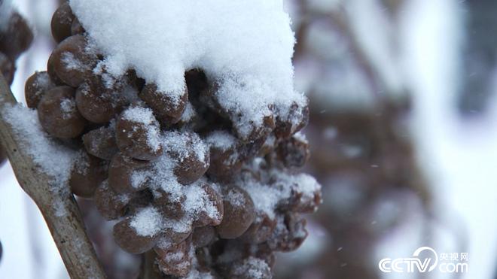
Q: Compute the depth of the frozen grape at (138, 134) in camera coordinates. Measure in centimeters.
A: 20.9 centimeters.
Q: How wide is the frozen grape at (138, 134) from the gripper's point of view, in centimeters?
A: The frozen grape at (138, 134): about 1.2 centimeters.
